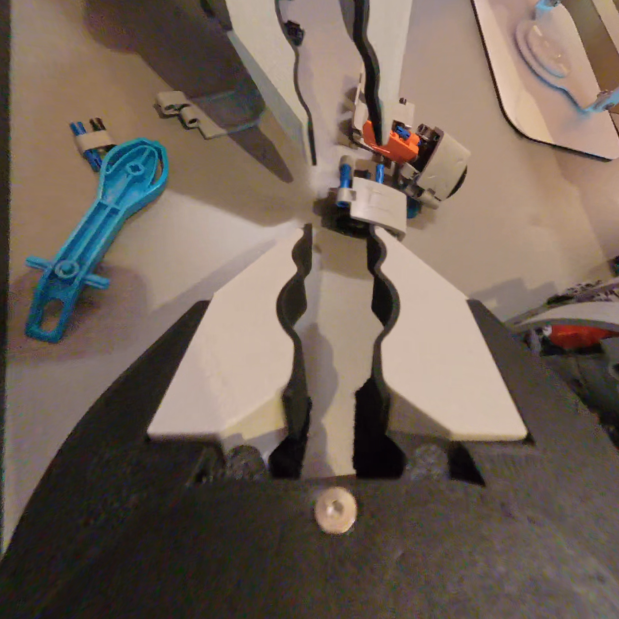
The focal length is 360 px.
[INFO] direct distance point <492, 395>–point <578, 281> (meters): 0.267
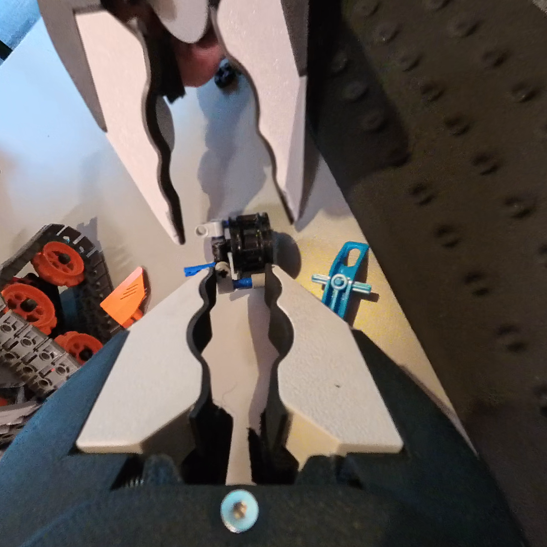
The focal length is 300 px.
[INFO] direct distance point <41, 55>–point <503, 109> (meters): 0.482
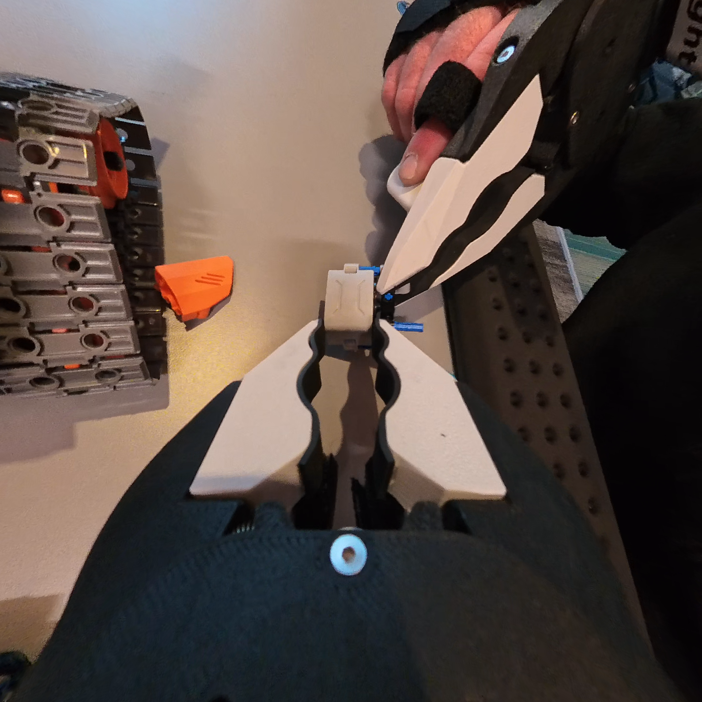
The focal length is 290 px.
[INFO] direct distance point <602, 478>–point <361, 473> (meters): 0.163
